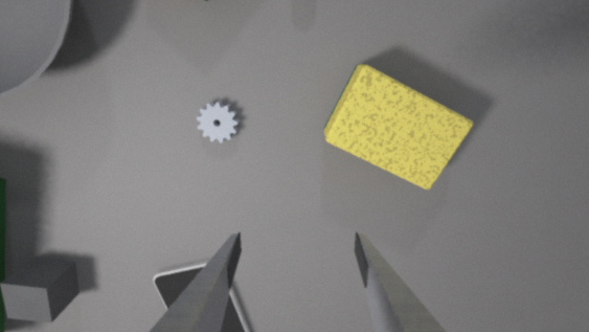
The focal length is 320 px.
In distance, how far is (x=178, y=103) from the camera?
27.9 cm

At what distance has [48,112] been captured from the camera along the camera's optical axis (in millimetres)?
285

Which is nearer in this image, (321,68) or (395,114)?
(395,114)

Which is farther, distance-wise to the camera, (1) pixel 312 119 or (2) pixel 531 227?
(2) pixel 531 227

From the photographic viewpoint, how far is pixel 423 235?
31.4cm

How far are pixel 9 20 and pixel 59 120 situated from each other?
7.9 centimetres

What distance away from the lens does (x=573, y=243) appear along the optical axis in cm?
31.3

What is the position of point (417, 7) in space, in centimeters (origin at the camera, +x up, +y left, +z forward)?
(12.2, -9.5, 25.0)

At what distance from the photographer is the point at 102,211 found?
31.4 centimetres

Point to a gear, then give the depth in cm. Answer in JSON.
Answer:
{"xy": [220, 115], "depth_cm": 27.2}

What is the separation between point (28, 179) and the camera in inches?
12.03

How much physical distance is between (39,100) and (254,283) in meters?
0.255

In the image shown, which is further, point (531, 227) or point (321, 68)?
point (531, 227)

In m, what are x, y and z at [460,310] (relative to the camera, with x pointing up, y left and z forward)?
(-0.157, -0.181, 0.343)

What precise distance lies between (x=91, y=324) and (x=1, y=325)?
9.4 cm

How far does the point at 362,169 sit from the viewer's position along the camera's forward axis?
0.294 m

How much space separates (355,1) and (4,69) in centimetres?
27.1

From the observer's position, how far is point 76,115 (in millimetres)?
285

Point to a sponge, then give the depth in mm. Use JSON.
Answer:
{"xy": [394, 127], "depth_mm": 243}

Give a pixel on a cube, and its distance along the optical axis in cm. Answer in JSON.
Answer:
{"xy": [40, 289], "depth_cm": 29.7}
